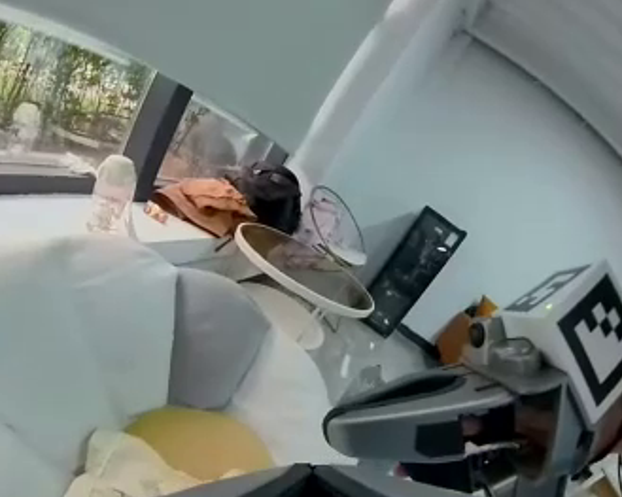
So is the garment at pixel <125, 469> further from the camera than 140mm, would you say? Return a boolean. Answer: true
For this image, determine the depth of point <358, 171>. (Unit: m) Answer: Roughly 2.66m from the viewpoint.
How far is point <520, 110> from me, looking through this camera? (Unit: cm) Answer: Its depth is about 228cm.
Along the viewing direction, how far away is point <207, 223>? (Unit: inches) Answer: It's about 40in away.
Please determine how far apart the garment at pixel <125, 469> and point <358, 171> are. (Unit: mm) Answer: Straight line: 2670mm.
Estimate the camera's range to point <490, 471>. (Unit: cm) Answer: The camera is 12cm from point <490, 471>.
